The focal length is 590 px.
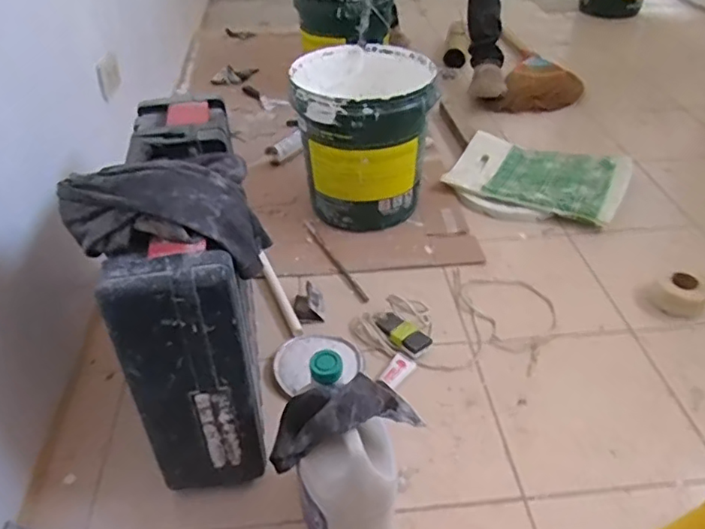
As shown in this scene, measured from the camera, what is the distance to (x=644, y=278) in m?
1.24

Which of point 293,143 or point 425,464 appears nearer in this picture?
point 425,464

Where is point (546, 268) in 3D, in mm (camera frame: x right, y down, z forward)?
(419, 9, 1262)

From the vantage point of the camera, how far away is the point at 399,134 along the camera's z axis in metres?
1.25

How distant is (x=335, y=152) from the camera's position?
1258 mm

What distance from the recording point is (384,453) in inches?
27.20

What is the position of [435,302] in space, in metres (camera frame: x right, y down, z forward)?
(0.164, 0.075, 1.165)

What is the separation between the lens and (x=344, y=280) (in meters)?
1.23

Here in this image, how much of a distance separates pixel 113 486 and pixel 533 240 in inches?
39.05

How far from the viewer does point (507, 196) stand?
4.789ft

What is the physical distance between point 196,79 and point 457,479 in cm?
183.6

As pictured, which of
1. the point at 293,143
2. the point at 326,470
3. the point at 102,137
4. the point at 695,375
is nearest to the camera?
the point at 326,470

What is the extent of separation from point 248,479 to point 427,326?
440 millimetres

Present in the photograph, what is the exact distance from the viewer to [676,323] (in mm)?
1137

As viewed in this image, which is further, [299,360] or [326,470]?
[299,360]

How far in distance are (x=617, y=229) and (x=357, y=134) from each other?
650mm

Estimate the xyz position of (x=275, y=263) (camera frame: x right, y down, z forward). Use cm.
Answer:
(-17.0, -0.3, 128.6)

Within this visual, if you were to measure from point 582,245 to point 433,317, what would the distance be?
0.44 m

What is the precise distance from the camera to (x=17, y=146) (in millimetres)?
901

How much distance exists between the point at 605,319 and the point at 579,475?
38.2 centimetres

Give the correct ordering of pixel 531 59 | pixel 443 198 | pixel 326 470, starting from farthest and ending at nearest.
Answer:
pixel 531 59
pixel 443 198
pixel 326 470

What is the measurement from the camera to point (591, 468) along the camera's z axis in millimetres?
891
